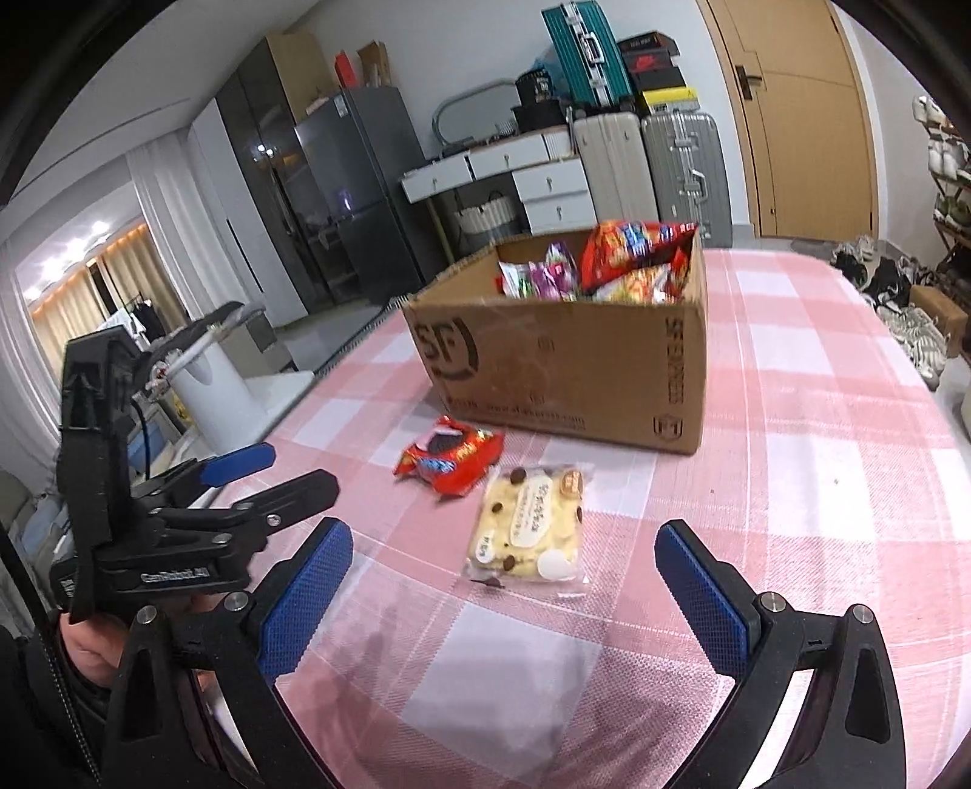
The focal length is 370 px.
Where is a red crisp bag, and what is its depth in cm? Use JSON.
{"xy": [456, 453], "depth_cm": 24.3}
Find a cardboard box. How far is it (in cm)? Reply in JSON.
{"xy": [618, 374], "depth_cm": 19.5}
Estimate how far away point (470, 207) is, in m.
1.995
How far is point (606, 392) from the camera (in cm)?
21.1
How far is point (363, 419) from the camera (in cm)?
37.5
